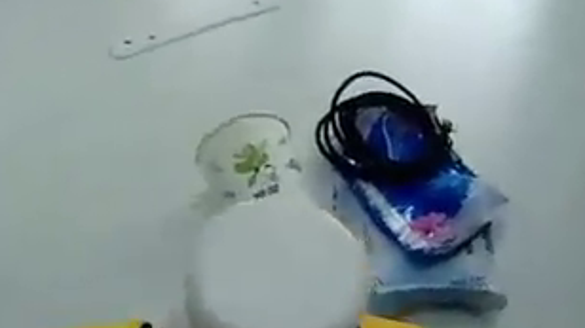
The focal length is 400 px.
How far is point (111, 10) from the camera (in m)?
0.614
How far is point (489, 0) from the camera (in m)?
0.780
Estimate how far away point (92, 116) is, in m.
0.385
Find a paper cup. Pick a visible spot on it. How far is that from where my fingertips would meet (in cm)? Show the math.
Where the fingertips would meet: at (242, 302), depth ≈ 12.4 cm
Paper cup: at (244, 160), depth ≈ 25.8 cm
Forward = object depth − fingertip depth = 25.8 − 12.4 = 13.4 cm
Right of the fingertips ≈ -0.1 cm
Down from the fingertips ≈ -4.3 cm
Distance = √(forward² + right² + down²) = √(13.4² + (-0.1)² + (-4.3)²) = 14.1 cm
